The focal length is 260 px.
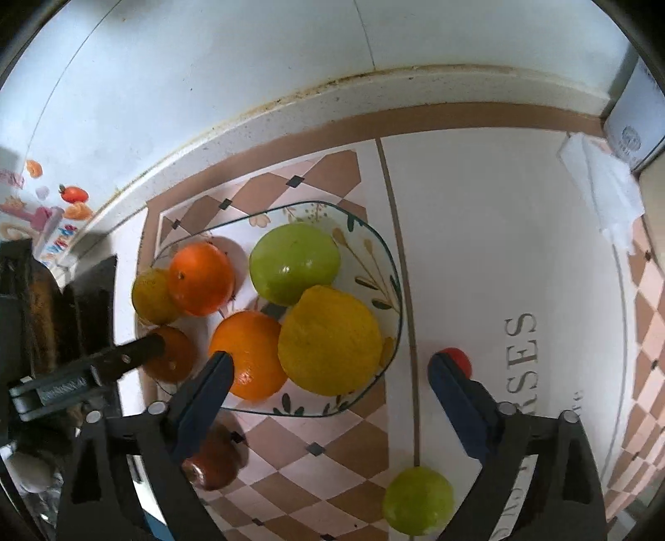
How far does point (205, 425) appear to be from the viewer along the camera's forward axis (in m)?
0.077

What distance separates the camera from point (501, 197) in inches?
6.69

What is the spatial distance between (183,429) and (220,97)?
0.256m

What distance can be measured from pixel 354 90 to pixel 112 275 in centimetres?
43.1

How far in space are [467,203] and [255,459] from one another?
11.61 inches

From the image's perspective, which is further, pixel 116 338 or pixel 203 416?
pixel 116 338

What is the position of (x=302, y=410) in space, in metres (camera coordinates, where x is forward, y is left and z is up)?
(0.164, 0.020, -0.090)

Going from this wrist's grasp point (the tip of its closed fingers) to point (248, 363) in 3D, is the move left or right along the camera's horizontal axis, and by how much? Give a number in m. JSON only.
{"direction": "left", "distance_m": 0.053}

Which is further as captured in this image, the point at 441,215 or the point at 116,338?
the point at 116,338

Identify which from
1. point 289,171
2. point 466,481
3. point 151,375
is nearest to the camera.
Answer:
point 466,481

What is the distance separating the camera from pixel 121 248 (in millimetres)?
315

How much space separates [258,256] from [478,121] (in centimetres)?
23.6

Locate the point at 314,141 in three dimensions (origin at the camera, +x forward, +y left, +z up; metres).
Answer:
(0.227, 0.016, 0.139)

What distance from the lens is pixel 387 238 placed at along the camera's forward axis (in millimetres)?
193

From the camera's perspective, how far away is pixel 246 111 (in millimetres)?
206

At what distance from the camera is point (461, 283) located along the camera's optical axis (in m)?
0.172

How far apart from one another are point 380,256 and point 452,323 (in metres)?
0.072

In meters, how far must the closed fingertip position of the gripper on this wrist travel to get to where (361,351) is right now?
0.015

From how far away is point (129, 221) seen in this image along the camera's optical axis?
318mm

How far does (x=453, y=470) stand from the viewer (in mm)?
147

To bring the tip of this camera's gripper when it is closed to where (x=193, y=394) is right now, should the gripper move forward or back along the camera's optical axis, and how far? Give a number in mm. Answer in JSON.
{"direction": "back", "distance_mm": 54}

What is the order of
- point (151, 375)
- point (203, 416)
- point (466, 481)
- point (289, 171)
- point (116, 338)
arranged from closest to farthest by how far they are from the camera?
point (203, 416) → point (466, 481) → point (151, 375) → point (289, 171) → point (116, 338)

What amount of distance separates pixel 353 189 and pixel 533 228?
0.519 feet

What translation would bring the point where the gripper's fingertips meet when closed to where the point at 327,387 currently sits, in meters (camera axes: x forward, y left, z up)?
(0.006, 0.003, -0.022)

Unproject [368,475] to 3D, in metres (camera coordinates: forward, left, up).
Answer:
(0.166, -0.030, -0.158)

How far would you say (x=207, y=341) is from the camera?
8.64 inches
